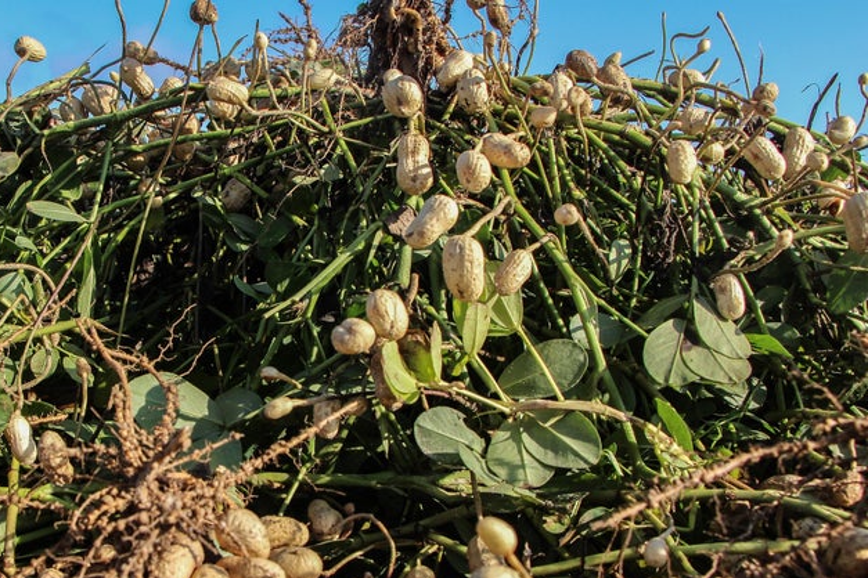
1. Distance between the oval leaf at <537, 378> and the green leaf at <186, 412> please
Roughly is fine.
15 cm
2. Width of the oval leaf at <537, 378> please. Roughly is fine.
2 cm
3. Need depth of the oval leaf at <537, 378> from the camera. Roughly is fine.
55 cm
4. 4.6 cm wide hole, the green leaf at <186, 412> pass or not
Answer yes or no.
yes
